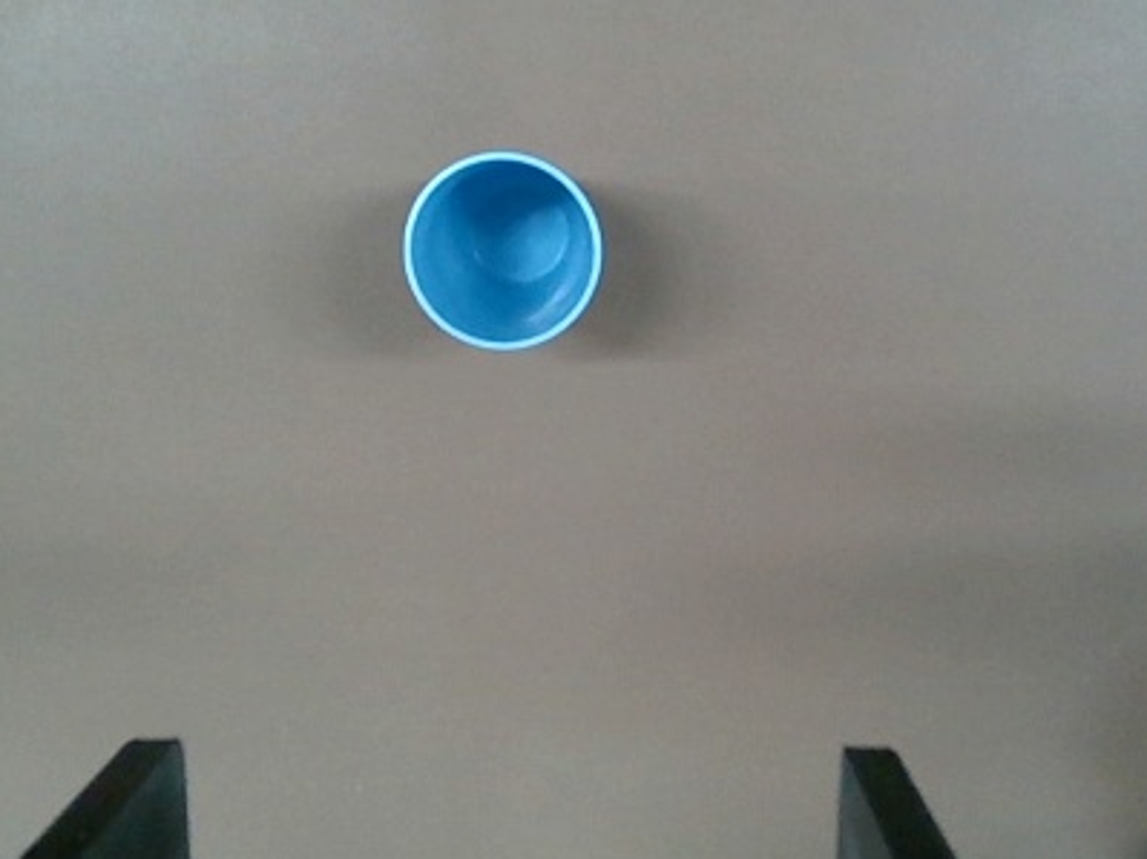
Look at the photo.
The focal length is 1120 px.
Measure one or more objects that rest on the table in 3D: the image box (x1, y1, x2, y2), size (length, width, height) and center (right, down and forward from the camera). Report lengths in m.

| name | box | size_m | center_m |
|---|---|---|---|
| blue cup | [402, 152, 604, 350] | [0.082, 0.081, 0.082] | [-0.029, -0.084, 0.503] |

